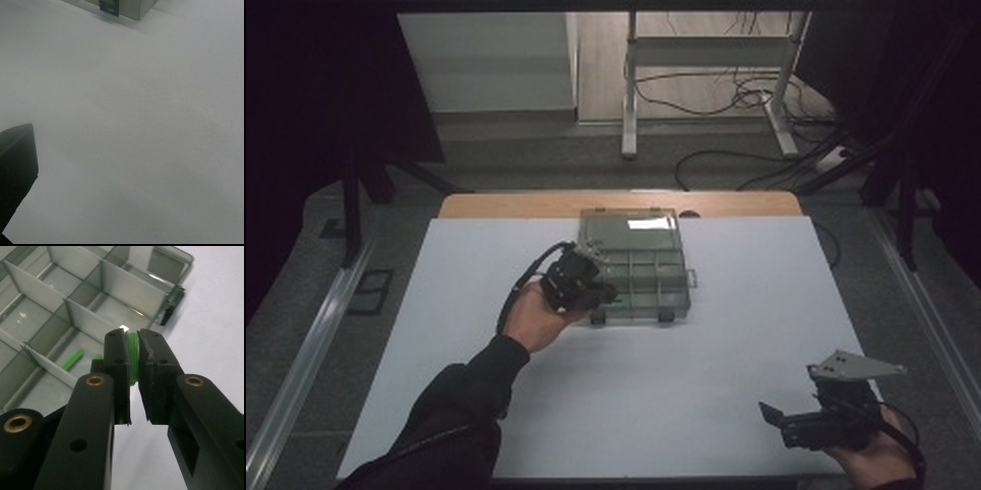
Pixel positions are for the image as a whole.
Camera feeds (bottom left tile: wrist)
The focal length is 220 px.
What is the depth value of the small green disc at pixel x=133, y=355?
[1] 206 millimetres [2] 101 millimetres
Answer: 2
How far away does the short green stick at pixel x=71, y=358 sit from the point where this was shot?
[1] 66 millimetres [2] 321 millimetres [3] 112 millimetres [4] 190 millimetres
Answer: 4
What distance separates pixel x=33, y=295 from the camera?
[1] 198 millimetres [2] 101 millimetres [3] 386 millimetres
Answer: 1
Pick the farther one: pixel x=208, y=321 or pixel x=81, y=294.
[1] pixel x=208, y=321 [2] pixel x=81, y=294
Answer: 1
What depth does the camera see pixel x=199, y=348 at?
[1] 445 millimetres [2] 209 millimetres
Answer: 2
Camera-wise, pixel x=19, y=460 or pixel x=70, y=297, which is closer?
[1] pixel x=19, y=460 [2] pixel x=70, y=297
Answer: 1
